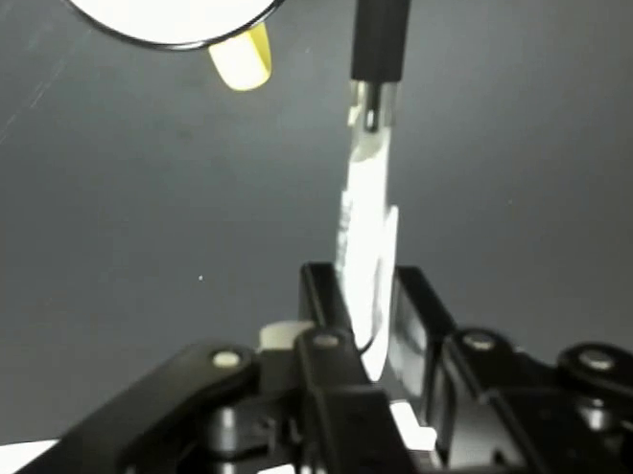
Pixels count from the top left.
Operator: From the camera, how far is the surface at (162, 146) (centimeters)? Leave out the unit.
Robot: 35.4
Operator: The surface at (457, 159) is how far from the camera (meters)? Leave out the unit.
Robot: 0.372
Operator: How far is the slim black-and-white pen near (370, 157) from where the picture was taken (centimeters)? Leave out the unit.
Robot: 15.5
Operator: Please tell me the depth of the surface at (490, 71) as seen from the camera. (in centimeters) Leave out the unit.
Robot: 34.4
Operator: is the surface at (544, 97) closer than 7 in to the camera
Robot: no
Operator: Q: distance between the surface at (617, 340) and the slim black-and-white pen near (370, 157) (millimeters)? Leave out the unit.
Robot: 358
